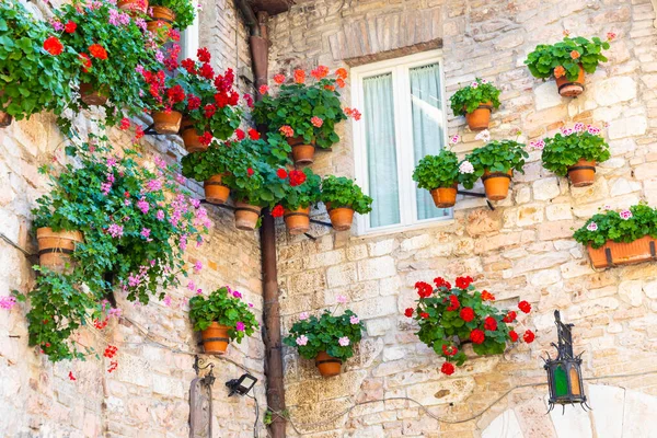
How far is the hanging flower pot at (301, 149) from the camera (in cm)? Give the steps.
Endpoints: (288, 144), (314, 144)
True span ≈ 18.8 cm
Span in pixels = 314 − 288 = 26 px
Focal length ≈ 1040 px
Depth = focal length × true span ÷ span in pixels = 1040 × 18.8 ÷ 26 = 752.0 cm
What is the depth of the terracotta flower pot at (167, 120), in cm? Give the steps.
Endpoints: (152, 117), (182, 117)
True span ≈ 18.0 cm
Span in pixels = 182 − 152 = 30 px
Depth = focal length × true span ÷ span in pixels = 1040 × 18.0 ÷ 30 = 624.0 cm
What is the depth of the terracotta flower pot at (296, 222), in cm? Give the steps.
Endpoints: (298, 207), (298, 234)
True span ≈ 18.7 cm
Span in pixels = 234 − 207 = 27 px
Depth = focal length × true span ÷ span in pixels = 1040 × 18.7 ÷ 27 = 720.3 cm
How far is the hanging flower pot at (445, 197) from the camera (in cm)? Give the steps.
Endpoints: (429, 192), (457, 192)
True span ≈ 18.6 cm
Span in pixels = 457 − 429 = 28 px
Depth = focal length × true span ÷ span in pixels = 1040 × 18.6 ÷ 28 = 690.9 cm
